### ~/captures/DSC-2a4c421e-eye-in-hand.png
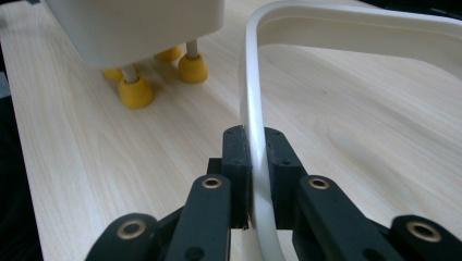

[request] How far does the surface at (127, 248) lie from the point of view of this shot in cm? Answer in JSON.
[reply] {"value_cm": 5.0}
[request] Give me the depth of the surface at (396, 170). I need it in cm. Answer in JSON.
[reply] {"value_cm": 20.9}
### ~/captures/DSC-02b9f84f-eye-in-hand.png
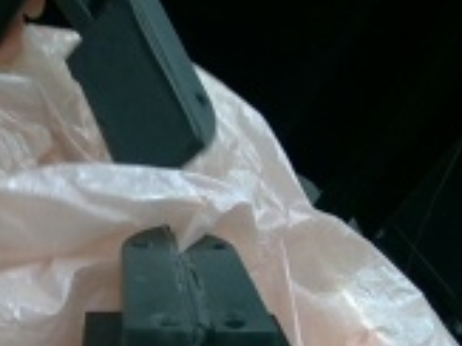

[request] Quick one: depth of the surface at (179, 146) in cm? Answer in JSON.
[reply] {"value_cm": 10.7}
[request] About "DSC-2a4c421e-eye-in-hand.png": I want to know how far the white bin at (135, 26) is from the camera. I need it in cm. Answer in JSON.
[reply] {"value_cm": 18.0}
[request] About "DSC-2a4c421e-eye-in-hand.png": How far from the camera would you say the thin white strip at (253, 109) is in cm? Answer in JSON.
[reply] {"value_cm": 9.7}
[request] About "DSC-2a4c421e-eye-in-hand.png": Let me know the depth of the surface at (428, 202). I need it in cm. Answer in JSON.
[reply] {"value_cm": 19.0}
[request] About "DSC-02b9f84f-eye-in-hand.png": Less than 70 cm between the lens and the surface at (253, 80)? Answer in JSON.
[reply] {"value": false}
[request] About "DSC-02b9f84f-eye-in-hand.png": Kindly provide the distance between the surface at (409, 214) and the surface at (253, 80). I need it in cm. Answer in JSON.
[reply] {"value_cm": 59.7}
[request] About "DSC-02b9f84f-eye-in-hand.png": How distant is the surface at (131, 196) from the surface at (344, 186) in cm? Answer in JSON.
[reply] {"value_cm": 168.0}
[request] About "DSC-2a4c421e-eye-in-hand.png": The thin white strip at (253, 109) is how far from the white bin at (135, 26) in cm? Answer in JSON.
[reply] {"value_cm": 13.7}
